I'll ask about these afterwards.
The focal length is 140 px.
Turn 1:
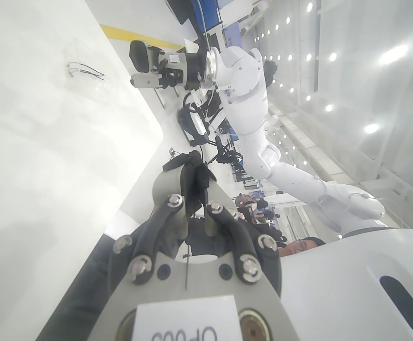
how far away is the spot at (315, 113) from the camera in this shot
4.78 metres

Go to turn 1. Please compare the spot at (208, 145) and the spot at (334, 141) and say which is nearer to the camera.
the spot at (208, 145)

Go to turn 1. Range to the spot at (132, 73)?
1.58 metres

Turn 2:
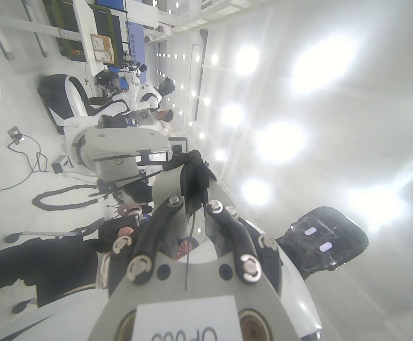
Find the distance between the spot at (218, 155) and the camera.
5.65 metres

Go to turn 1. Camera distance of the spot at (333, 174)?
4.26 metres

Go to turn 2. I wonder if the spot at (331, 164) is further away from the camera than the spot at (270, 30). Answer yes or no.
no

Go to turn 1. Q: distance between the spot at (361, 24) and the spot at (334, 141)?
2.70 metres

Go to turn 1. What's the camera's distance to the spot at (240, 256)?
0.06 metres

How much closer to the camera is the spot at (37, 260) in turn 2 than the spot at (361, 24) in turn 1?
2.48 metres

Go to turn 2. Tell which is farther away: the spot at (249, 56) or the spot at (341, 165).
the spot at (249, 56)

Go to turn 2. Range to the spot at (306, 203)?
3.25 metres

